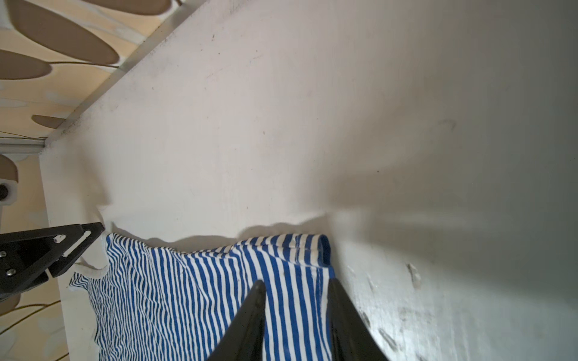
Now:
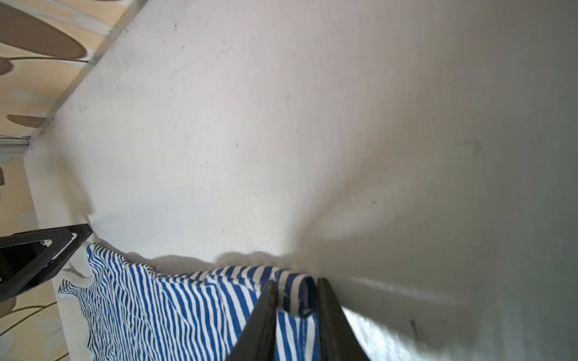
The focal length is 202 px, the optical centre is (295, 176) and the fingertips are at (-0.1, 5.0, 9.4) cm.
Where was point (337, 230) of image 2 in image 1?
[349, 196]
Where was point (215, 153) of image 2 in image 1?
[243, 141]
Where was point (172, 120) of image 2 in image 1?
[204, 115]
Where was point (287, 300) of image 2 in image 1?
[307, 255]
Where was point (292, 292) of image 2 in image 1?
[311, 248]
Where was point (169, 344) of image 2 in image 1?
[186, 322]
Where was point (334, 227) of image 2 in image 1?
[345, 194]
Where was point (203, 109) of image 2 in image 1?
[235, 104]
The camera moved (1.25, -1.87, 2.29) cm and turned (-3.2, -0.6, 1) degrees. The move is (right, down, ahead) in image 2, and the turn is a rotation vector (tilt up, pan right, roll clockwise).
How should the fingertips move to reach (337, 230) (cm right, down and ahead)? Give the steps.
Same point in image 1: (349, 196)
Lens distortion: small
Without the rotation = (349, 196) rotated by (3.2, 0.6, -1) degrees = (351, 184)
Disparity in y = 184 - 230 = -46 px
Pixels from centre = 184 - 176 = 8 px
Depth = (focal length * move down - pixels from centre * move ahead) / disparity = (202 * (-1.87) - 8 * 2.29) / (-46) = (-377.74 - 18.32) / (-46) = -396.06 / (-46) = 8.6 cm
Right of the camera = (x - centre x) * depth / focal length = (337 - 295) * 8.6 / 202 = 1.8 cm
Down from the camera = (y - centre y) * depth / focal length = (230 - 176) * 8.6 / 202 = 2.3 cm
Offset = (right, down, depth) - fingertips = (1.8, 2.3, 8.6) - (-0.1, 5.0, 9.4) = (1.9, -2.7, -0.8) cm
Between the fingers? no
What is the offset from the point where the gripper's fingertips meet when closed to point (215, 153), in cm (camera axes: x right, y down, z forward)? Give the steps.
Same point in image 1: (243, 141)
Lens distortion: small
Without the rotation = (243, 141) rotated by (3.2, 0.6, -1) degrees = (244, 130)
Disparity in x = 244 - 215 = 29 px
Pixels from centre = 244 - 295 = -51 px
Depth = (focal length * move right - pixels from centre * move ahead) / disparity = (202 * 1.25 - (-51) * 2.29) / 29 = (252.5 - (-116.79)) / 29 = 369.29 / 29 = 12.7 cm
Right of the camera = (x - centre x) * depth / focal length = (215 - 295) * 12.7 / 202 = -5.0 cm
Down from the camera = (y - centre y) * depth / focal length = (153 - 176) * 12.7 / 202 = -1.4 cm
Offset = (right, down, depth) - fingertips = (-5.0, -1.4, 12.7) - (-0.1, 5.0, 9.4) = (-4.9, -6.4, 3.3) cm
Between the fingers? no
